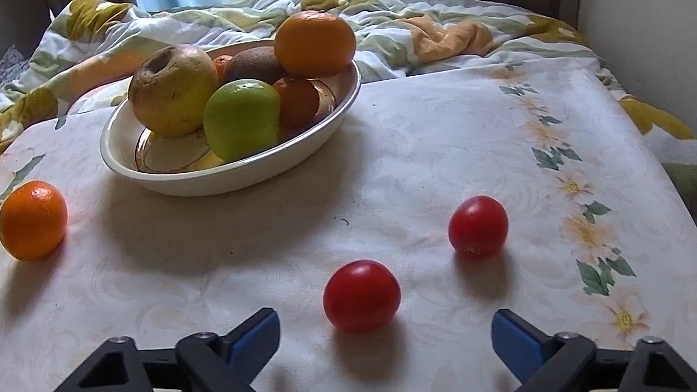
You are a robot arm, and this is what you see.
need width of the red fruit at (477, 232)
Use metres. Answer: 0.029
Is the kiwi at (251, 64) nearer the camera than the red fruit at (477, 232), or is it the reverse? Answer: red fruit
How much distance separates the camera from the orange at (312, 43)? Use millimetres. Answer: 237
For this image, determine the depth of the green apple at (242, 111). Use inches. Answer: 8.1
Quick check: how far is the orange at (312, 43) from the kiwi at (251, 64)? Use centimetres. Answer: 5.4
